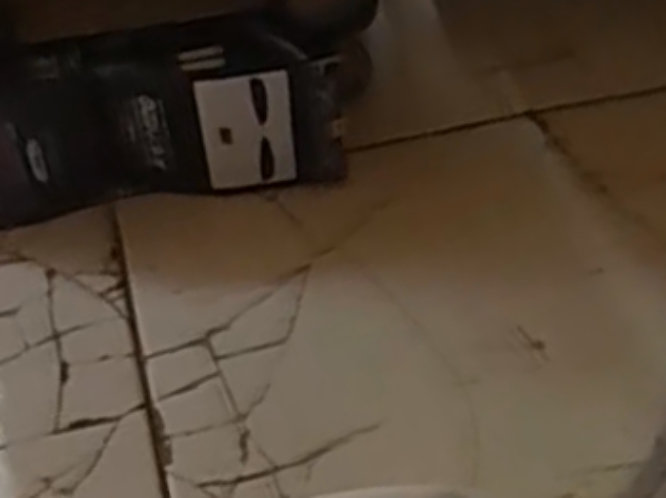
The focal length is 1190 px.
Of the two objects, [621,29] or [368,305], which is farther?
[621,29]

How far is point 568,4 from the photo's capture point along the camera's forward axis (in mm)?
825

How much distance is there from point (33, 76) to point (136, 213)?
0.107 m

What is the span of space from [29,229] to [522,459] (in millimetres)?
322

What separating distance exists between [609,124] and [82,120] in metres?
0.333

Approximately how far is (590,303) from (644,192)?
3.82 inches

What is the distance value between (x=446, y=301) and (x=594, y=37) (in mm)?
237

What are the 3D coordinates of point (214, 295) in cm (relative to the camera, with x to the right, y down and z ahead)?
(-6.9, 2.7, 68.8)

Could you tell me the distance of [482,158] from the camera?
0.755 meters

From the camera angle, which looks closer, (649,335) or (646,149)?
(649,335)

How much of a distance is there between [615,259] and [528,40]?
17.9cm

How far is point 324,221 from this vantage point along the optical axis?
71.9cm

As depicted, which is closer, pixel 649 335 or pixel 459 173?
pixel 649 335

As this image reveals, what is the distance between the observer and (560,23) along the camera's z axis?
0.816 meters

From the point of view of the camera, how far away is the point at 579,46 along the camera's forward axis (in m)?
0.801

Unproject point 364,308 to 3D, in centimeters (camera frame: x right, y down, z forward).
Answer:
(1.8, 3.4, 68.1)

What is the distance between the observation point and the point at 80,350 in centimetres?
67.0

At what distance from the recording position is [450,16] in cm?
83.5

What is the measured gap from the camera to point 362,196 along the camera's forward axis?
0.732 m

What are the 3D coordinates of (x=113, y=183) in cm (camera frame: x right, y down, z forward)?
(-13.2, -3.9, 71.6)

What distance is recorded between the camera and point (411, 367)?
65.6cm
